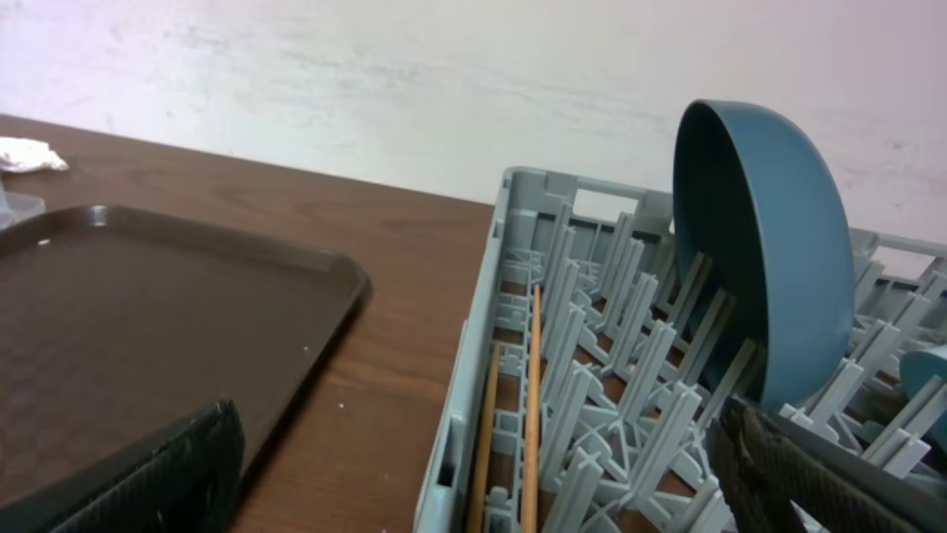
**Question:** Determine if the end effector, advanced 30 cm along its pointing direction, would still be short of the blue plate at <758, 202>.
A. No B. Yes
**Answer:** A

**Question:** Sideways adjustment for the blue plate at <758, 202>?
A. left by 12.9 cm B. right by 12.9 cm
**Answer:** B

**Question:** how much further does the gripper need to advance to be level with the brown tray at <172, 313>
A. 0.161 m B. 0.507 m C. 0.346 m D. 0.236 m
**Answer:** D

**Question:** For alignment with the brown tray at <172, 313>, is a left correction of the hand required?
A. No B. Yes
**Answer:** B

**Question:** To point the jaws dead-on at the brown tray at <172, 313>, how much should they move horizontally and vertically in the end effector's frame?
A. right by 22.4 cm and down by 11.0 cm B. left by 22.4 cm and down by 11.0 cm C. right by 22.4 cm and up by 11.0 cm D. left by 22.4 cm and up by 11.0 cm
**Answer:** B

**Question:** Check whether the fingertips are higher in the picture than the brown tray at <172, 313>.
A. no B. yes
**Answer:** A

